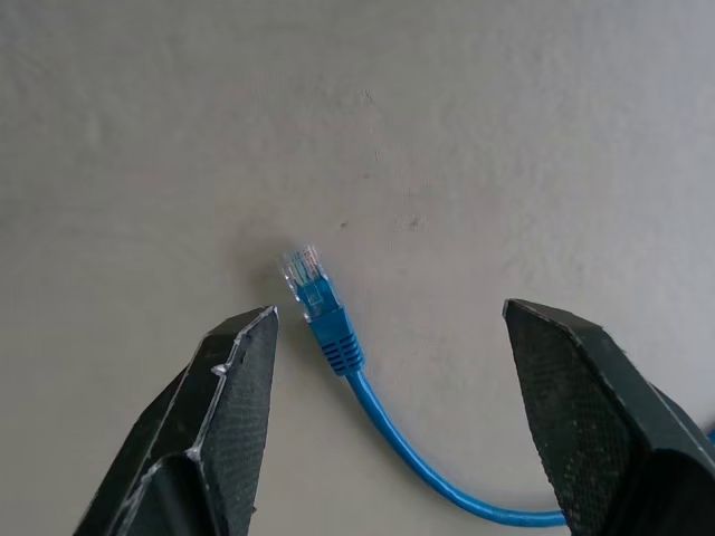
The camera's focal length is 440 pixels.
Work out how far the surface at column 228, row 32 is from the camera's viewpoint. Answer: 4.8 in.
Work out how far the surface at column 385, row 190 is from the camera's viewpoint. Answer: 5.5 in.
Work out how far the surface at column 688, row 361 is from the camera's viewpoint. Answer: 7.1 in.
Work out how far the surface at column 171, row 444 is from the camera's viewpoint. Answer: 2.4 in.
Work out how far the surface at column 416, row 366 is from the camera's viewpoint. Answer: 6.0 in.
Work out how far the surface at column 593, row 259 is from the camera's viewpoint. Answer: 6.4 in.
